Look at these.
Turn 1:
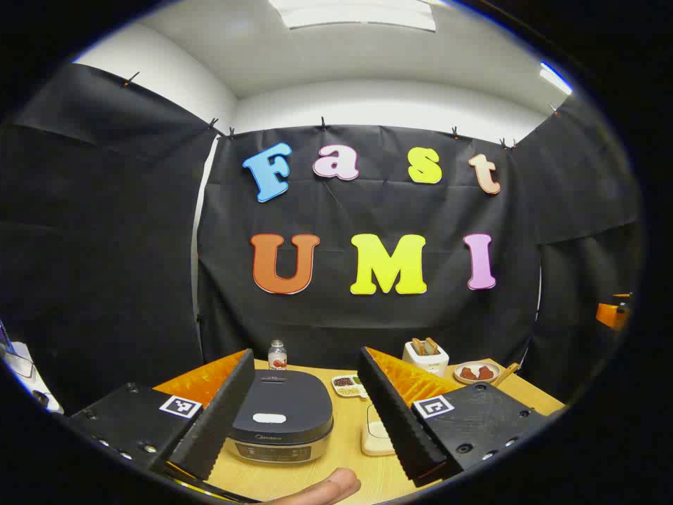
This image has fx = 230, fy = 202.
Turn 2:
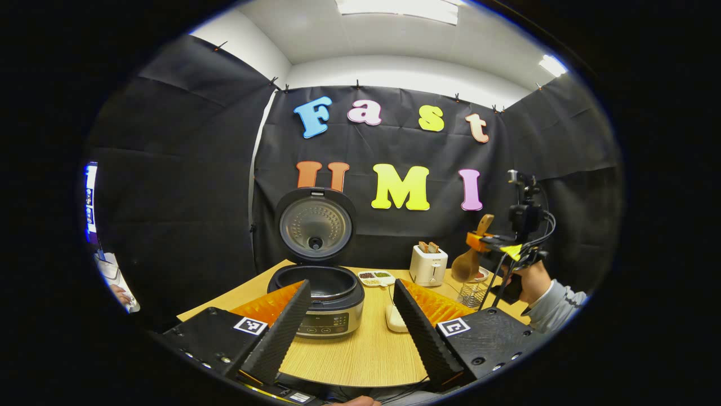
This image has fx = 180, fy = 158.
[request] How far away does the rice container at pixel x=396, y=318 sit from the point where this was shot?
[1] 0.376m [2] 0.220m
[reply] 1
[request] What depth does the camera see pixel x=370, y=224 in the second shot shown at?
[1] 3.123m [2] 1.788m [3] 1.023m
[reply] 3
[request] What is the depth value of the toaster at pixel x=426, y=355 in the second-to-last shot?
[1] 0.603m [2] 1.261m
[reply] 1
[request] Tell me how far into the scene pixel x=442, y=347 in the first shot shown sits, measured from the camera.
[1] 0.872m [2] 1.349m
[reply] 1
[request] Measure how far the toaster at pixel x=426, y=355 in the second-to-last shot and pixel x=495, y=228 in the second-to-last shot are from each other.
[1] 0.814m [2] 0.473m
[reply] 1
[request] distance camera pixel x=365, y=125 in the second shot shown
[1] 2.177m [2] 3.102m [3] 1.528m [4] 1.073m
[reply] 4
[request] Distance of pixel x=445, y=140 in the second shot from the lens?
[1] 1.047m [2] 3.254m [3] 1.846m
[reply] 1
